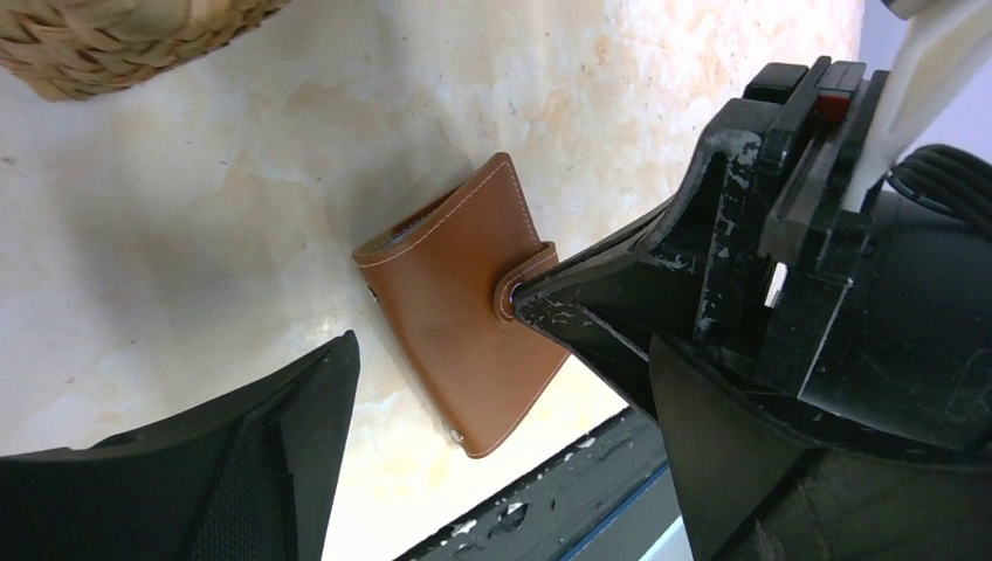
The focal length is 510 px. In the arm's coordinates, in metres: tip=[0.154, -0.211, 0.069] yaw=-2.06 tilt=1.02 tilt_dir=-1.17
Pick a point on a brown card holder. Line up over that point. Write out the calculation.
Brown card holder: pixel (446, 265)
Where the gripper would land: (410, 320)
Gap right in the image ≈ 0.015 m
Gap up in the image ≈ 0.019 m
Image right, in the arm's axes = (cos(yaw), sin(yaw)) = (cos(-2.06), sin(-2.06)) = (-0.470, -0.883)
Image up, in the arm's axes = (-sin(yaw), cos(yaw)) = (0.883, -0.470)
Move = gap right · image right + gap up · image up = 0.015 · (-0.470, -0.883) + 0.019 · (0.883, -0.470) = (0.010, -0.022) m
Goal = tip + move = (0.154, -0.211) + (0.010, -0.022) = (0.164, -0.233) m
Distance to move = √(0.010² + (-0.022)²) = 0.024 m
Lined up before the move (within 0.02 m)? 0.024 ≥ 0.02, so no
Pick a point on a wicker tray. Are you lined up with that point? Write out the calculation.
Wicker tray: pixel (84, 47)
Where the gripper would land: (410, 320)
Gap right in the image ≈ -0.090 m
Gap up in the image ≈ 0.067 m
Image right, in the arm's axes = (cos(yaw), sin(yaw)) = (cos(-2.06), sin(-2.06)) = (-0.470, -0.883)
Image up, in the arm's axes = (-sin(yaw), cos(yaw)) = (0.883, -0.470)
Move = gap right · image right + gap up · image up = -0.090 · (-0.470, -0.883) + 0.067 · (0.883, -0.470) = (0.101, 0.048) m
Goal = tip + move = (0.154, -0.211) + (0.101, 0.048) = (0.255, -0.163) m
Distance to move = √(0.101² + 0.048²) = 0.112 m
Lined up (within 0.02 m)? 0.112 ≥ 0.02, so no
